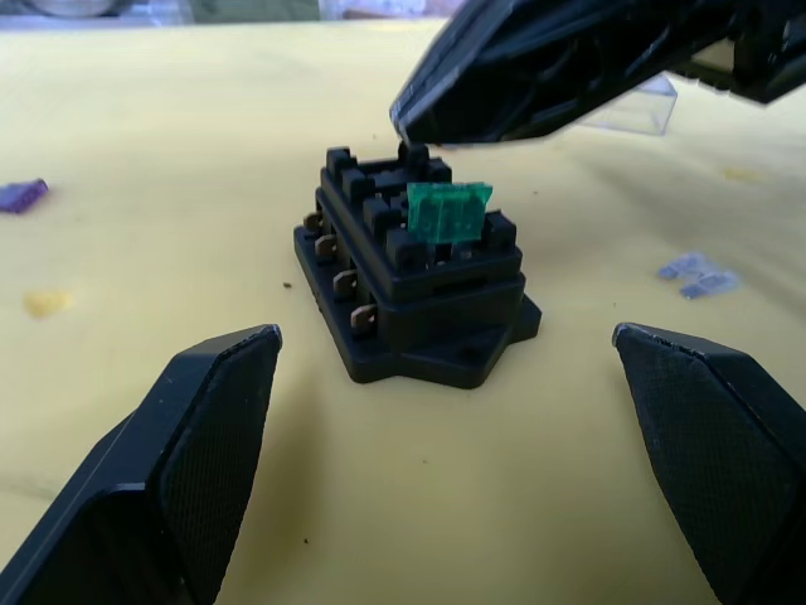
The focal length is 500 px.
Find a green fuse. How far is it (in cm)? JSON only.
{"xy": [450, 209], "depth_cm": 10.7}
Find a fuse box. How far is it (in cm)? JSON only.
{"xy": [416, 284], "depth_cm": 10.9}
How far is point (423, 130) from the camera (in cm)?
10.0
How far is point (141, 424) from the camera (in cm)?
6.3
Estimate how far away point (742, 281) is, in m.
0.159
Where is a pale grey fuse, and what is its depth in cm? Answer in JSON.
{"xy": [695, 272], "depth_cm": 16.2}
